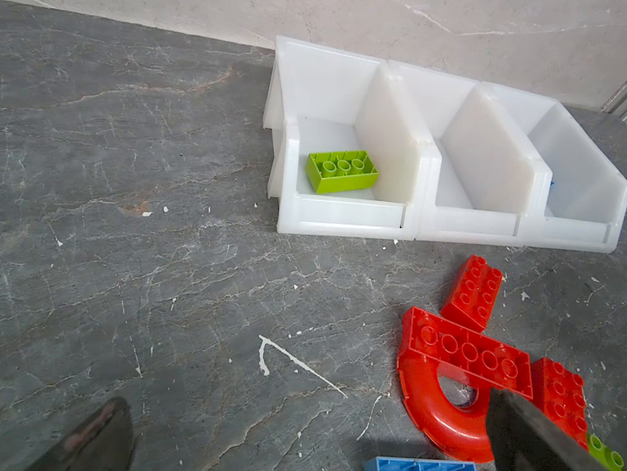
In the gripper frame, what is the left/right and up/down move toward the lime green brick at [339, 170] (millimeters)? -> right 26, down 29
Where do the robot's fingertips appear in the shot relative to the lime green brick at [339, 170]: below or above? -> below
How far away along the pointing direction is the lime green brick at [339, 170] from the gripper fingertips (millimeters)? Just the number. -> 259
